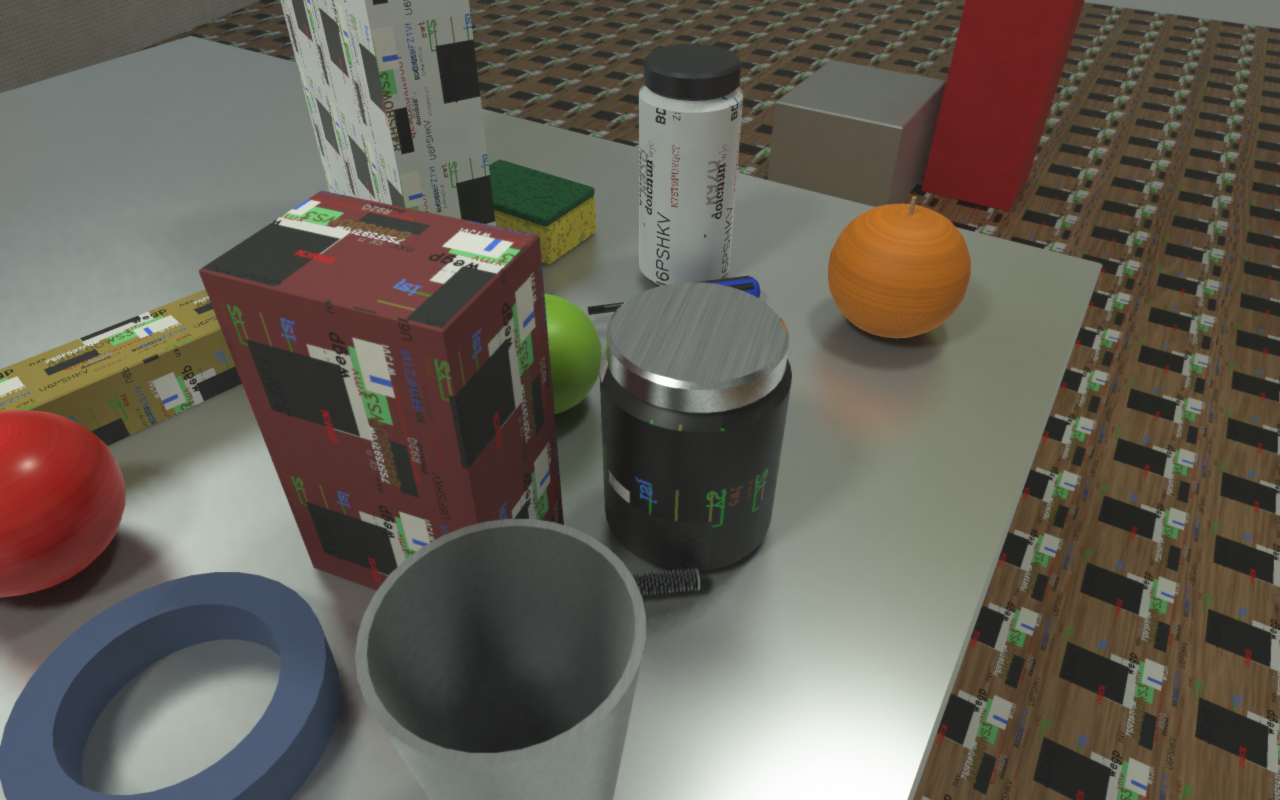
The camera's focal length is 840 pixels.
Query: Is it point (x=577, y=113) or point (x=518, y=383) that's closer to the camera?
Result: Point (x=518, y=383)
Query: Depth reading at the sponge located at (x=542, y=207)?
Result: 57.0 centimeters
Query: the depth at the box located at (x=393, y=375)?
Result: 27.3 centimeters
